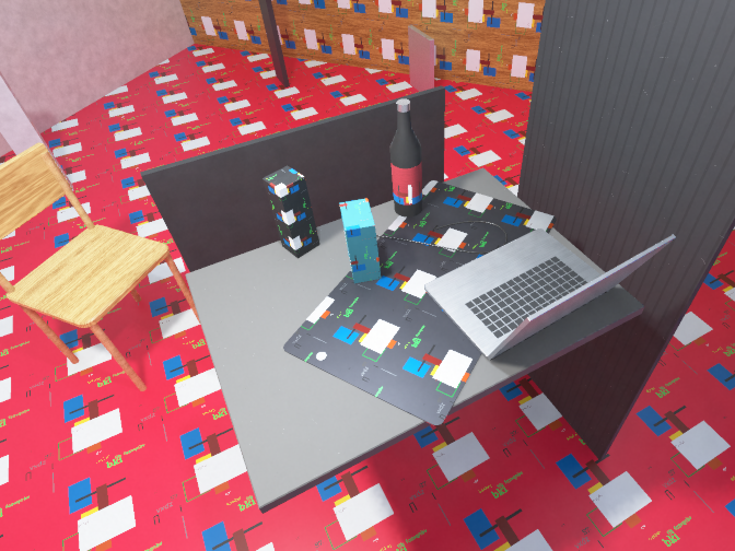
Input: Let me know the depth of the box located at x=361, y=239.
Output: It's about 106.6 cm away.
Input: Work out how far the bottle located at x=406, y=165 is from the camera's viewpoint.
Output: It's about 119.1 cm away.
Input: What's the depth of the laptop located at x=523, y=290 in this frame?
Output: About 107.3 cm from the camera.
Input: How far does the surface at x=562, y=243 lie from the point of view of this shot?
Output: Depth: 118.4 cm.
Input: Check which of the surface at x=473, y=266 and the surface at x=116, y=318 is farther from the camera.
Output: The surface at x=116, y=318 is further away.
Input: how far between the box located at x=361, y=239 and the surface at x=573, y=237
Output: Close to 70.2 cm.
